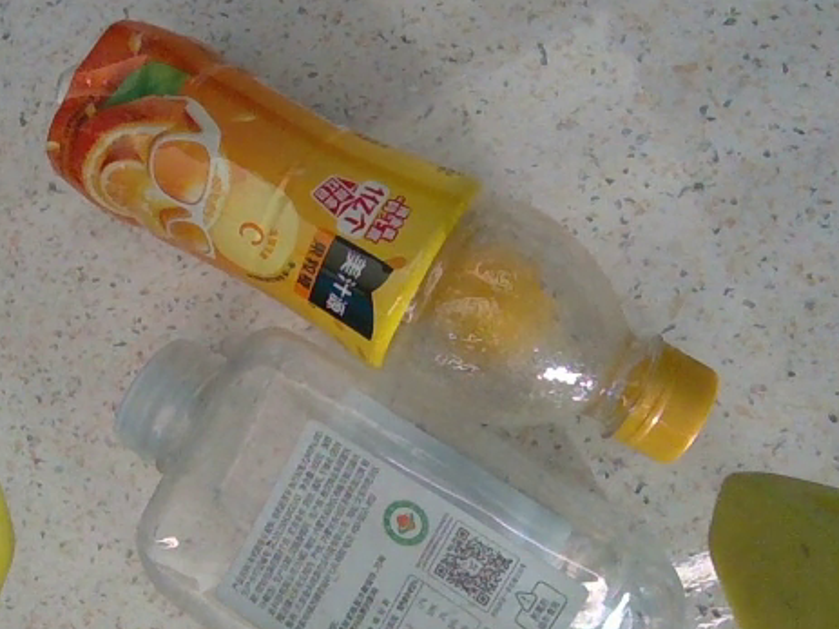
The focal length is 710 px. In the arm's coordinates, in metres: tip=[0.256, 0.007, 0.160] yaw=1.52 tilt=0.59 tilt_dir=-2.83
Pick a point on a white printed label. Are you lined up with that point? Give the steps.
White printed label: pixel (399, 557)
Spot straight below the gripper: (444, 404)
Gap right in the picture ≈ -0.013 m
Gap up in the picture ≈ -0.040 m
Picture right, in the arm's axes = (cos(yaw), sin(yaw)) = (cos(1.52), sin(1.52)) = (0.051, 0.999)
Picture up, in the arm's axes = (-sin(yaw), cos(yaw)) = (-0.999, 0.051)
Move = gap right × picture right + gap up × picture up = -0.013 × (0.051, 0.999) + (-0.040) × (-0.999, 0.051) = (0.039, -0.015) m
Goal = tip + move = (0.256, 0.007) + (0.039, -0.015) = (0.295, -0.008) m
Distance to move = √(0.039² + (-0.015)²) = 0.042 m
Lined up (within 0.02 m)? 0.042 ≥ 0.02, so no
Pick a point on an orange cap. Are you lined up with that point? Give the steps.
Orange cap: pixel (667, 403)
Spot straight below the gripper: (444, 404)
Gap right in the picture ≈ 0.057 m
Gap up in the picture ≈ 0.002 m
Picture right, in the arm's axes = (cos(yaw), sin(yaw)) = (cos(1.52), sin(1.52)) = (0.051, 0.999)
Picture up, in the arm's axes = (-sin(yaw), cos(yaw)) = (-0.999, 0.051)
Move = gap right × picture right + gap up × picture up = 0.057 × (0.051, 0.999) + 0.002 × (-0.999, 0.051) = (0.001, 0.057) m
Goal = tip + move = (0.256, 0.007) + (0.001, 0.057) = (0.257, 0.064) m
Distance to move = √(0.001² + 0.057²) = 0.057 m
Lined up (within 0.02 m)? 0.057 ≥ 0.02, so no
